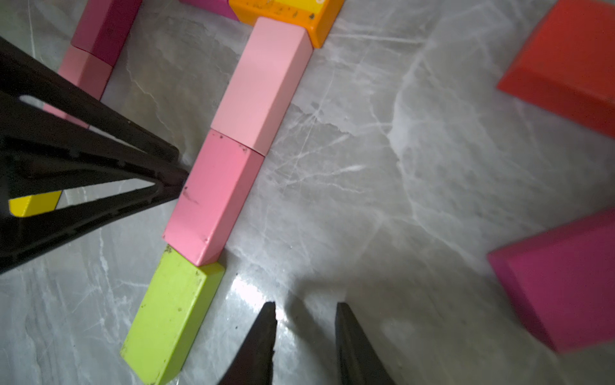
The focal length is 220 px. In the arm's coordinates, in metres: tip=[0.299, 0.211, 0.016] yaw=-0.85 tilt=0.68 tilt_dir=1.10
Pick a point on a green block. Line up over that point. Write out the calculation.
Green block: pixel (173, 313)
Spot straight below the gripper: (311, 308)
Gap right in the image ≈ -0.066 m
Gap up in the image ≈ -0.004 m
Image right, in the arm's axes = (cos(yaw), sin(yaw)) = (cos(-0.85), sin(-0.85)) = (0.660, -0.751)
Image up, in the arm's axes = (-sin(yaw), cos(yaw)) = (0.751, 0.660)
Move = gap right × image right + gap up × image up = -0.066 × (0.660, -0.751) + (-0.004) × (0.751, 0.660) = (-0.047, 0.047) m
Target = tip + move = (0.299, 0.211) + (-0.047, 0.047) = (0.252, 0.258) m
Distance to move = √((-0.047)² + 0.047²) = 0.066 m
Already lined up (within 0.02 m)? 0.066 ≥ 0.02, so no
